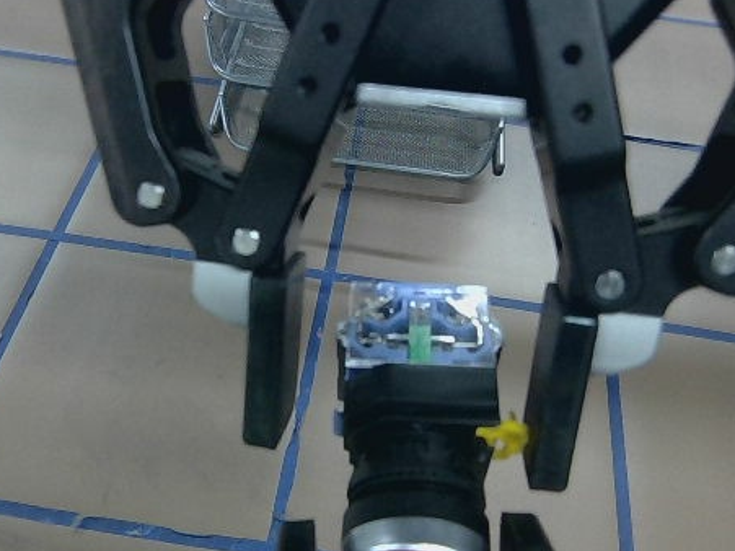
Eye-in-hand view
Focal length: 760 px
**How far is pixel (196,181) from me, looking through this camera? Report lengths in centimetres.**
14.0 cm

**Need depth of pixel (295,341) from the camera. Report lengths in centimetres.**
15.5 cm

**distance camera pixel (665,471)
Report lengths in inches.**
22.1 in

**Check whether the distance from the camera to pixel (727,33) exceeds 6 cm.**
yes

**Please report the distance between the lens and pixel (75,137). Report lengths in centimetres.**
72.7 cm

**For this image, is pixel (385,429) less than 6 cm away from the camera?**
no

